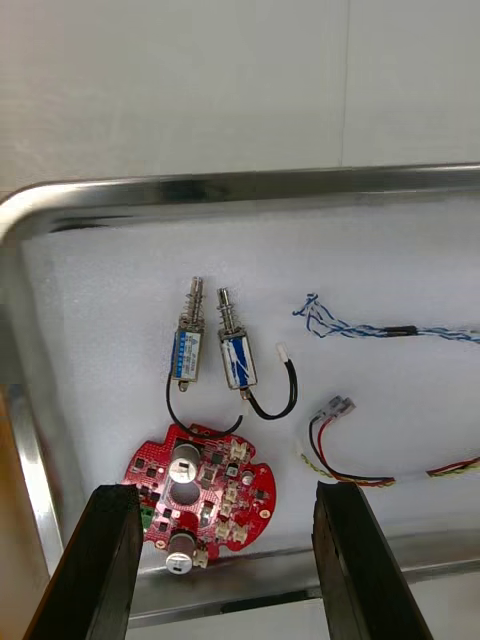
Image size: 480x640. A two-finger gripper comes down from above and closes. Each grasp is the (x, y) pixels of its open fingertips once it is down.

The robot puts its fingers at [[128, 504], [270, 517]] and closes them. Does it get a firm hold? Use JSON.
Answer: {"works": false, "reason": "slips"}

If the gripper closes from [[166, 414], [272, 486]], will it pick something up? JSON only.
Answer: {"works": false, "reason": "too_narrow"}

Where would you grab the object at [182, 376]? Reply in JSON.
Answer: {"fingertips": [[148, 462], [287, 492]]}

